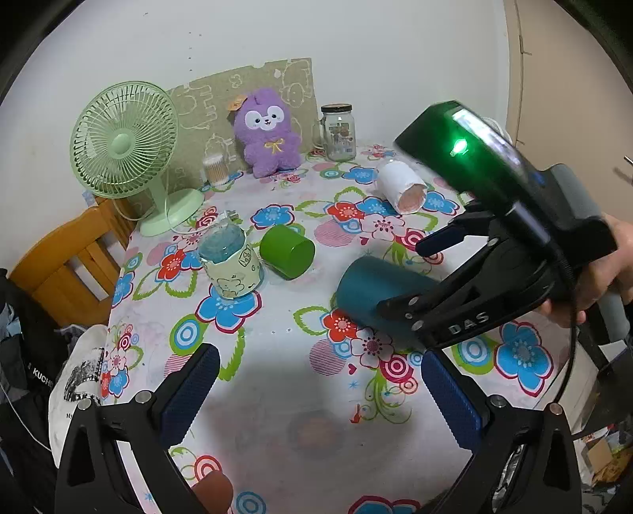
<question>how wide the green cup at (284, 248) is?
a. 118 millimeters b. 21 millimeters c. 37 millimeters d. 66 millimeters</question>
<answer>d</answer>
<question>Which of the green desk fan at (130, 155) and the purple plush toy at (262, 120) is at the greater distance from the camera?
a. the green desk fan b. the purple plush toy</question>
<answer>b</answer>
